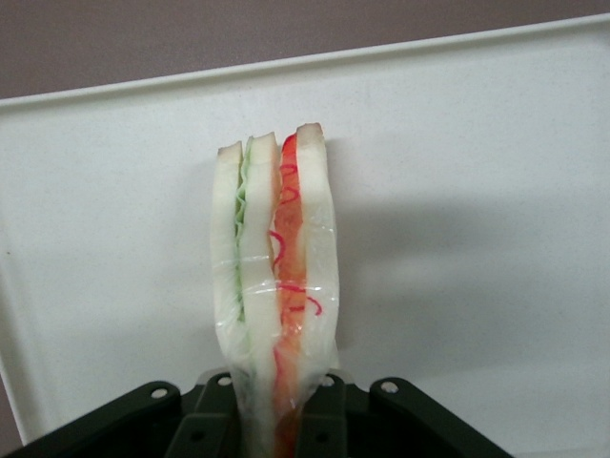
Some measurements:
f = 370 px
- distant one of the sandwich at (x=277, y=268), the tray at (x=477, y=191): The tray
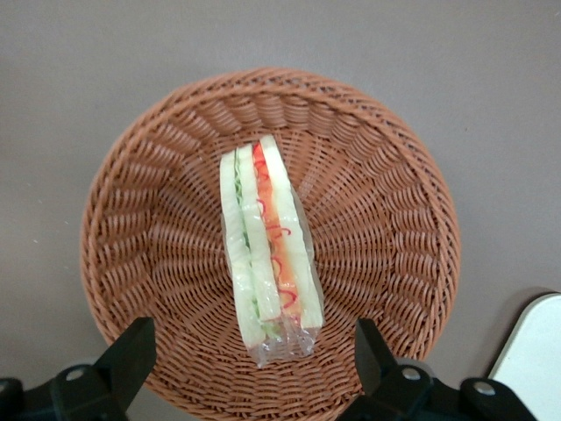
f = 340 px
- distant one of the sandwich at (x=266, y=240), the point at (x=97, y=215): The point at (x=97, y=215)
